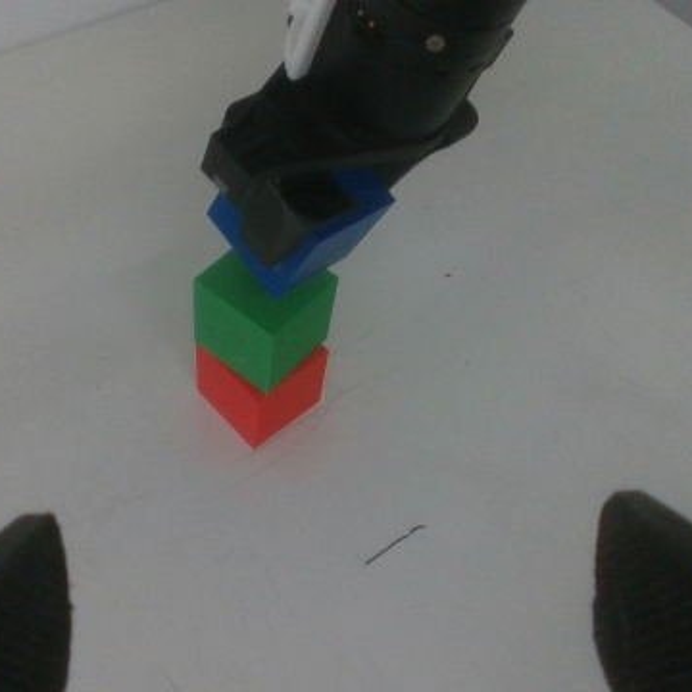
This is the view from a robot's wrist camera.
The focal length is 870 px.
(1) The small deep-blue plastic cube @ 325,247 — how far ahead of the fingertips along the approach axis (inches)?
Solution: 9.6
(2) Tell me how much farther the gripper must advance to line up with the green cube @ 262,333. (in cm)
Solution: 27.9
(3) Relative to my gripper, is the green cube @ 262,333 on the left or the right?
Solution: left
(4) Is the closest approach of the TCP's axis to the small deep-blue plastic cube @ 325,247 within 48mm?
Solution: yes
